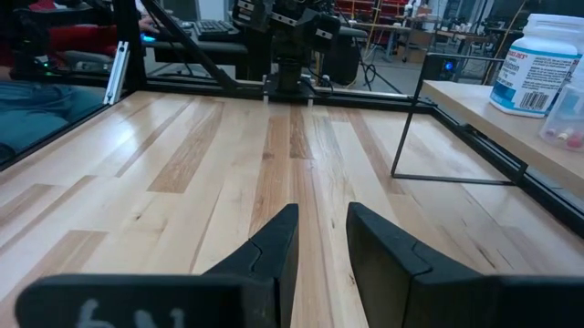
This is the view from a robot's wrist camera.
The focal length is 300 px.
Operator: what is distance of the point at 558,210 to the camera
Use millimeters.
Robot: 378 mm
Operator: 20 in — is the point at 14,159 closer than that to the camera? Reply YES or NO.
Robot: YES
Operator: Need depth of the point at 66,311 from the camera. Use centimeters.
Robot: 3.6 cm
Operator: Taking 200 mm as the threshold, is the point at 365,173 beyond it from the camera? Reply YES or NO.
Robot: YES
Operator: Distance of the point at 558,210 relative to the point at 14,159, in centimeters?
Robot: 69.4 cm
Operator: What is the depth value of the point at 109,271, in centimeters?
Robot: 24.1 cm
